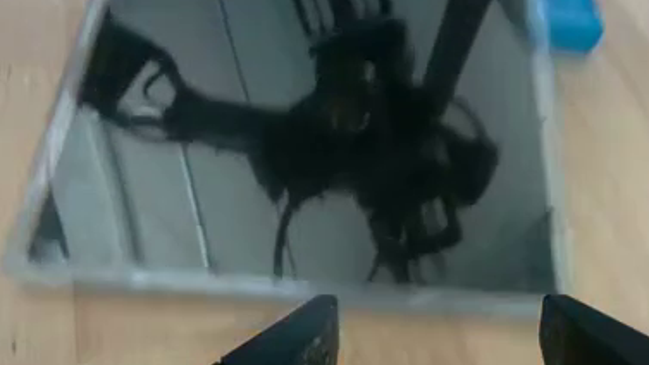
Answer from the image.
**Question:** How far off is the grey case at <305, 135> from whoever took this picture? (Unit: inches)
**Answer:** Somewhere near 6.9 inches.

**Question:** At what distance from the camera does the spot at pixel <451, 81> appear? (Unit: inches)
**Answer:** About 7.5 inches from the camera.

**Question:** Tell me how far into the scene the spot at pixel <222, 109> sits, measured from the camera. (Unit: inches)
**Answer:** It's about 7.0 inches away.

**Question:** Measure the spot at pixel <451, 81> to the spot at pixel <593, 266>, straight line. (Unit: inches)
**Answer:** The distance is about 3.0 inches.

